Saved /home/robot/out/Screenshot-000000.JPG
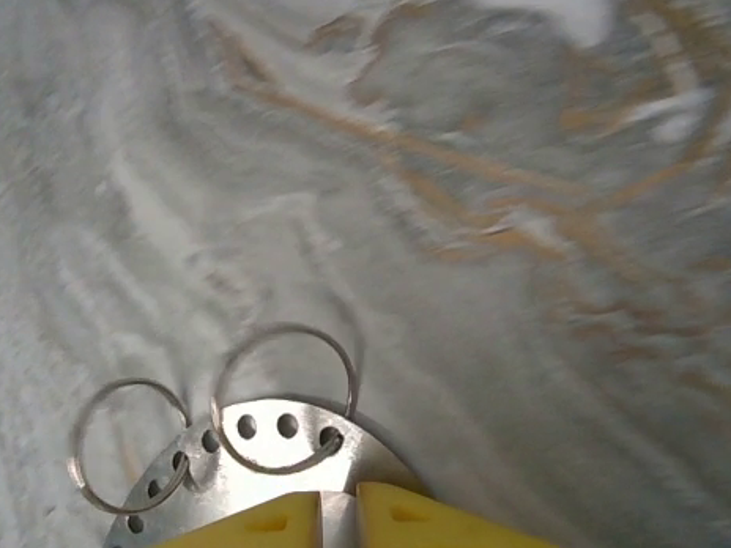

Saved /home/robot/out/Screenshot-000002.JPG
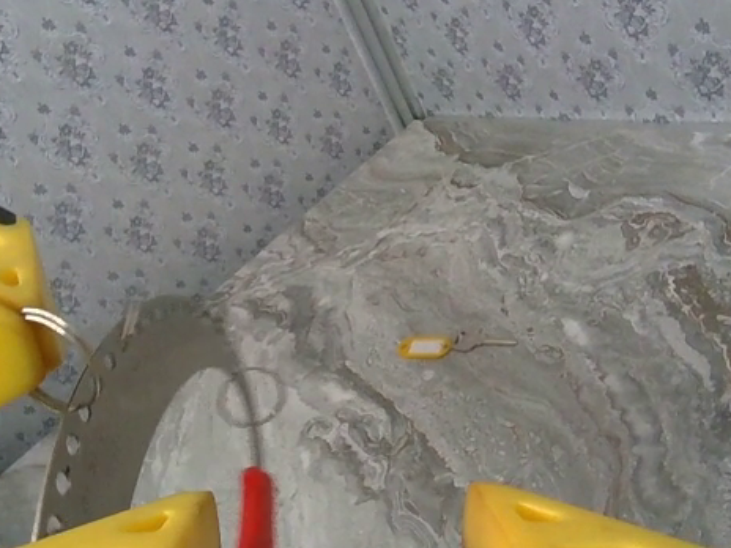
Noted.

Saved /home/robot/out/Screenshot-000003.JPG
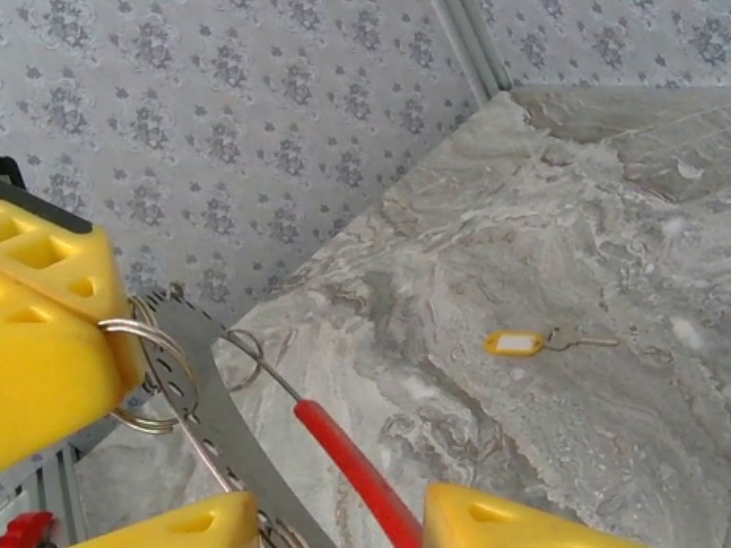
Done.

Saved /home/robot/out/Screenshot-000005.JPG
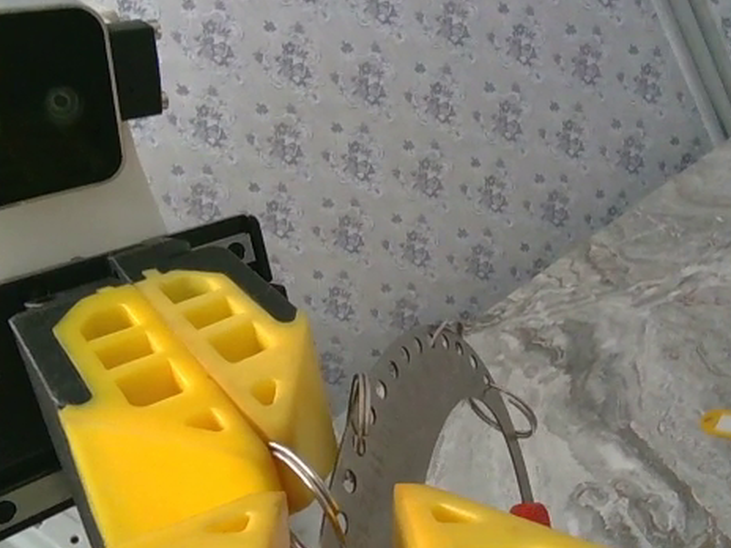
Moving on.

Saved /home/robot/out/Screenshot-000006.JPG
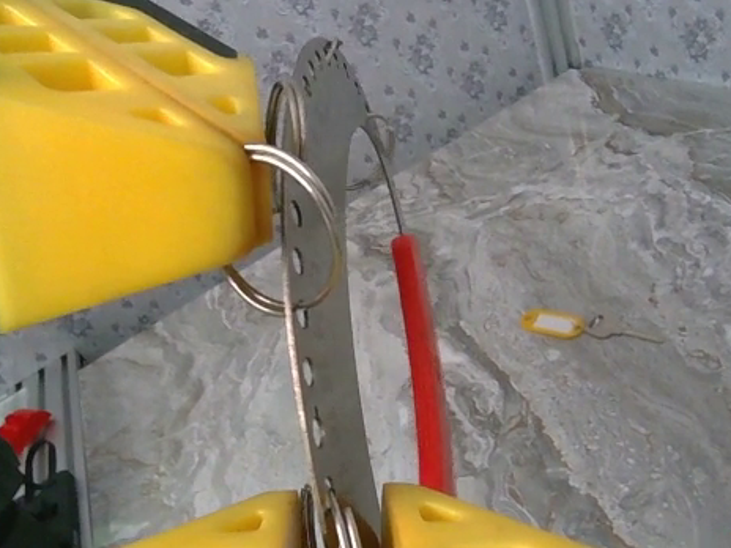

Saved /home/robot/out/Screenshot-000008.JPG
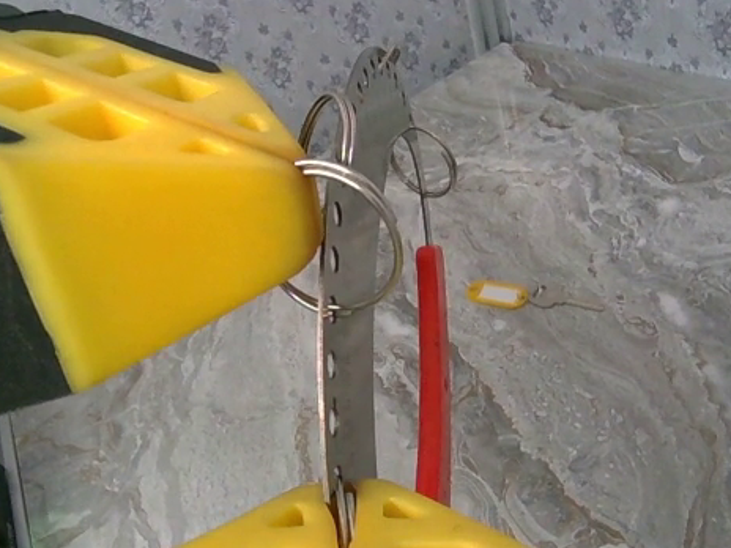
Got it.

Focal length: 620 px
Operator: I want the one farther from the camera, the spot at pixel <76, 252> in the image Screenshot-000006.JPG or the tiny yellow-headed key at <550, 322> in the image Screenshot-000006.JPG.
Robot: The tiny yellow-headed key at <550, 322> in the image Screenshot-000006.JPG.
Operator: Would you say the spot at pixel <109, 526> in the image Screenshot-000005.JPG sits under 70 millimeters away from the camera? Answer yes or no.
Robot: No.
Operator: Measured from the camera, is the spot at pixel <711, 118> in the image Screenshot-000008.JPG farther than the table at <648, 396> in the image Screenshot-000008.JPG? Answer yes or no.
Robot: Yes.
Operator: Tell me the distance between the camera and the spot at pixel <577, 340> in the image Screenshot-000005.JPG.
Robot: 598 millimeters.
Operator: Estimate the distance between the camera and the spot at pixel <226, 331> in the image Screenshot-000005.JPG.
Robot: 122 millimeters.
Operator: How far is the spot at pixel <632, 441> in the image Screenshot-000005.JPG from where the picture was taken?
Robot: 467 millimeters.
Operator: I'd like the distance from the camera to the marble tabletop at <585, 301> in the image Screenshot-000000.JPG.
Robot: 87 millimeters.
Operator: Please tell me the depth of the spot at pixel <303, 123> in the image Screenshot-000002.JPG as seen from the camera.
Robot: 840 millimeters.
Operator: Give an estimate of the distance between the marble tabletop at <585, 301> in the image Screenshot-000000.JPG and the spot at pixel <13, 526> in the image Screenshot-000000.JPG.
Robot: 124 millimeters.
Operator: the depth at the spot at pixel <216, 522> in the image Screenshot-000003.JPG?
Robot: 78 millimeters.
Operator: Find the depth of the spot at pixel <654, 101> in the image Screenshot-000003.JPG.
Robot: 631 millimeters.
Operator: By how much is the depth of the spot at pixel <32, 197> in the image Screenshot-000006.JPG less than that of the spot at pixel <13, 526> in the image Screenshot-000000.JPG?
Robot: 52 millimeters.
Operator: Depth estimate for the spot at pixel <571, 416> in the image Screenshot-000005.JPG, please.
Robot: 523 millimeters.
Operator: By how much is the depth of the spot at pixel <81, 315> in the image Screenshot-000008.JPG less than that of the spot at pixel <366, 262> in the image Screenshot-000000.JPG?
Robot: 23 millimeters.
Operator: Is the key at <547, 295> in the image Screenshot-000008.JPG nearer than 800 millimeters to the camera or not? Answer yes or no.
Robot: Yes.
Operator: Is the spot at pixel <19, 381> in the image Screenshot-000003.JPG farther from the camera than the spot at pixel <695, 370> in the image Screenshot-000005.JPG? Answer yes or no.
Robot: No.
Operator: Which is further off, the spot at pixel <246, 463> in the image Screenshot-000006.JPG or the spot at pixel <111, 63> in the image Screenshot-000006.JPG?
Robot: The spot at pixel <246, 463> in the image Screenshot-000006.JPG.
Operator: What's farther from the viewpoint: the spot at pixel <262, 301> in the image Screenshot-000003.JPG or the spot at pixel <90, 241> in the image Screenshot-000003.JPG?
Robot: The spot at pixel <262, 301> in the image Screenshot-000003.JPG.
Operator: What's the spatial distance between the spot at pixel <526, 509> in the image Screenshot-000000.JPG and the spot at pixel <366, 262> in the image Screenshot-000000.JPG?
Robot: 44 millimeters.
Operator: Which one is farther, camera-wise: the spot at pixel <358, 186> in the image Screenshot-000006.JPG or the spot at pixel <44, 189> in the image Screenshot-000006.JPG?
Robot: The spot at pixel <358, 186> in the image Screenshot-000006.JPG.
